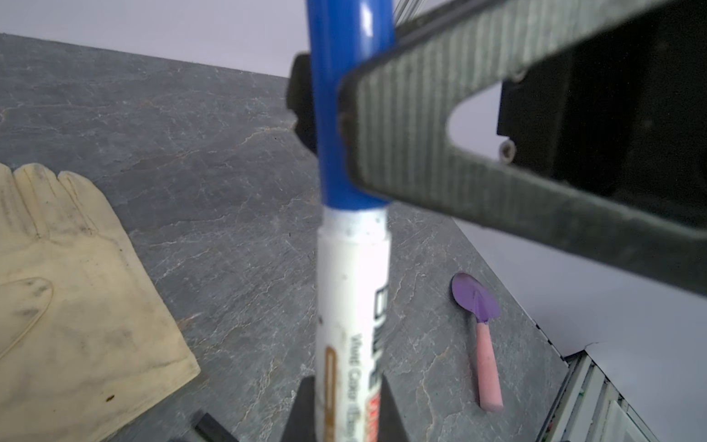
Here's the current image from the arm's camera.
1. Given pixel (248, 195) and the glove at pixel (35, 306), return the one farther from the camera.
pixel (248, 195)
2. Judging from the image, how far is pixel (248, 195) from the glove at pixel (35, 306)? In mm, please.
225
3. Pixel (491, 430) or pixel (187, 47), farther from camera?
pixel (187, 47)
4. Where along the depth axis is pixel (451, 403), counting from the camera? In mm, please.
370
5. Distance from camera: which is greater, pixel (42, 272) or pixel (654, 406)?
pixel (654, 406)
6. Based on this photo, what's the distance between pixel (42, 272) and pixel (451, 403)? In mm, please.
422
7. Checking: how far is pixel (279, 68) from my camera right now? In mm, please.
628
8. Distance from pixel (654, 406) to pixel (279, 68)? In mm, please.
885
